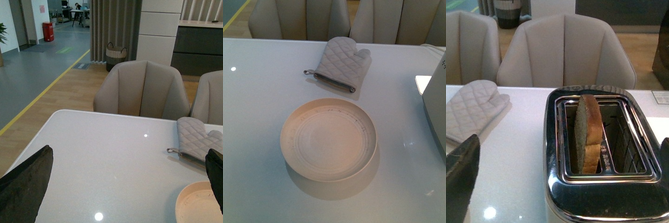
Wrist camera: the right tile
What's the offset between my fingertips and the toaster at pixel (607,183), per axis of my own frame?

Right: 5.6 centimetres, down: 15.2 centimetres, forward: 10.2 centimetres

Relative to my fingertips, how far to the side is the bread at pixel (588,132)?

Right: 3.9 centimetres

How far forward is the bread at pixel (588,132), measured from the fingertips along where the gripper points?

14.9 centimetres

